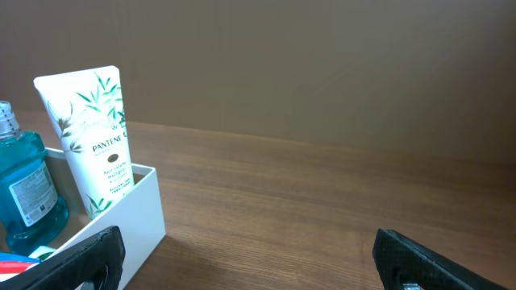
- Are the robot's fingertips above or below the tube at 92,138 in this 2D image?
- The robot's fingertips appear below the tube at 92,138 in the 2D image.
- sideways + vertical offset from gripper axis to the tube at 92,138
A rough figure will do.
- The gripper should go 0.15 meters to the left and 0.02 meters down.
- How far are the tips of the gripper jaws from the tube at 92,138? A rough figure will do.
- The gap is 0.21 meters.
